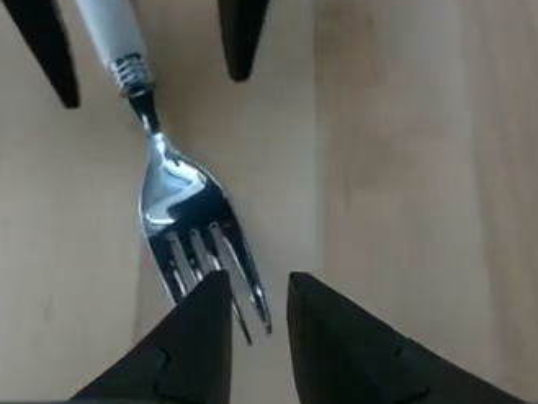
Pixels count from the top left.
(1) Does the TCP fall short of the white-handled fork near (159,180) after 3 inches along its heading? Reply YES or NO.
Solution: NO
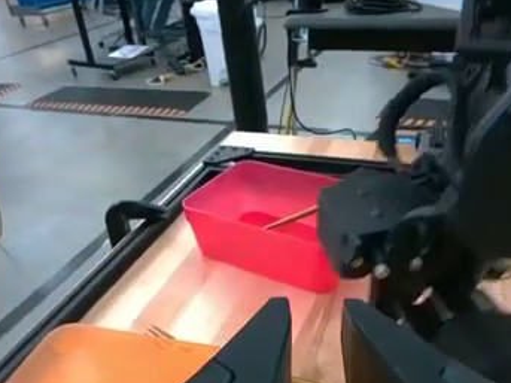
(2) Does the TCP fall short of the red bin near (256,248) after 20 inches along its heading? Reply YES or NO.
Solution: NO
